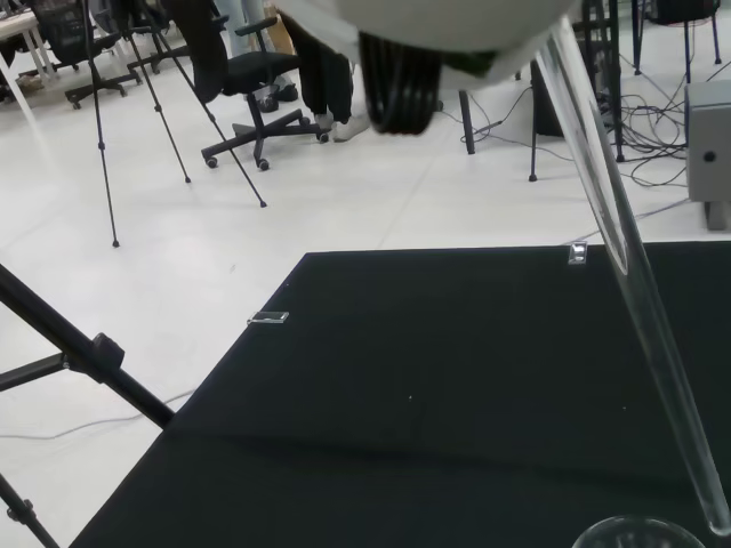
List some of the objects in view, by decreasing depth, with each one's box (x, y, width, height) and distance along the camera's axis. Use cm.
black office chair: [163, 0, 165, 170]; 315.8 cm
gray metal box: [685, 80, 46, 122]; 199.6 cm
black tripod: [0, 265, 174, 283]; 64.1 cm

